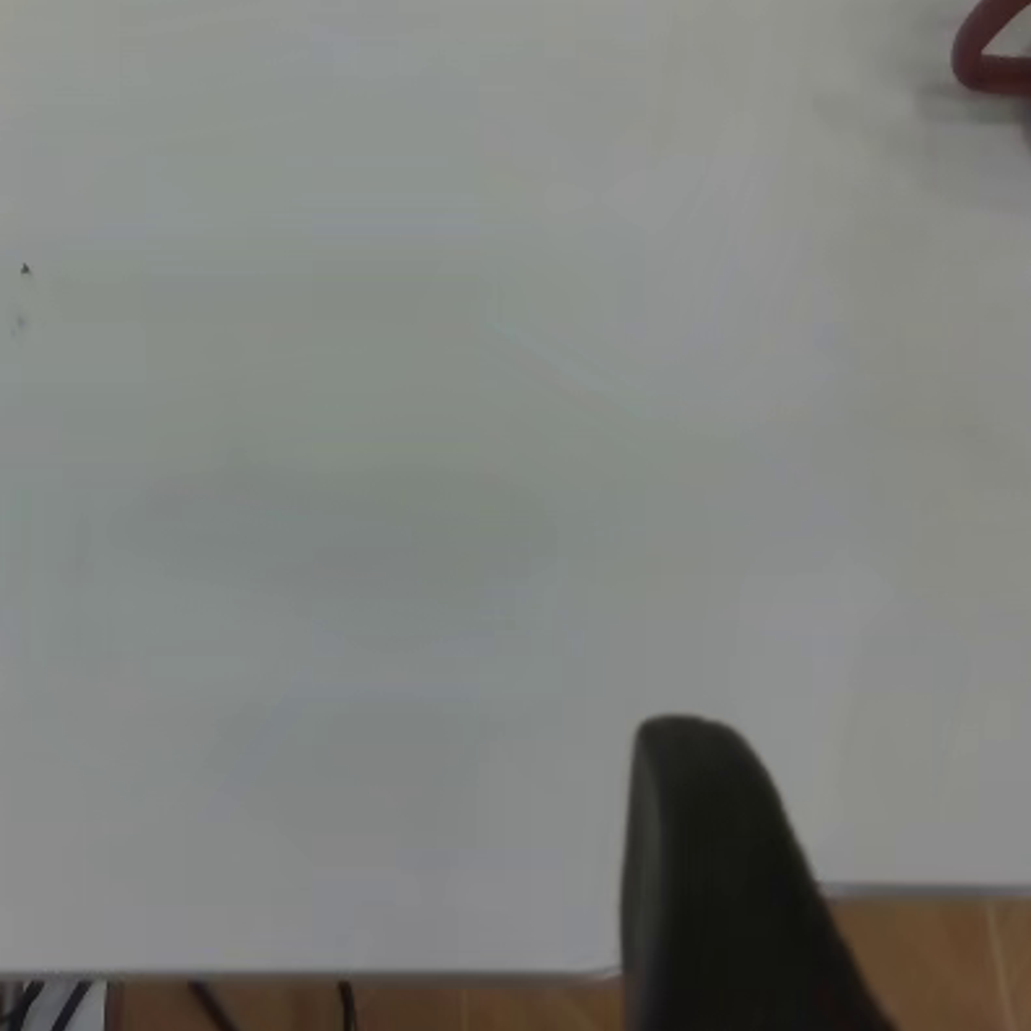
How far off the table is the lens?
It's 47 cm up.
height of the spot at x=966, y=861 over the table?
Its height is 0 cm.
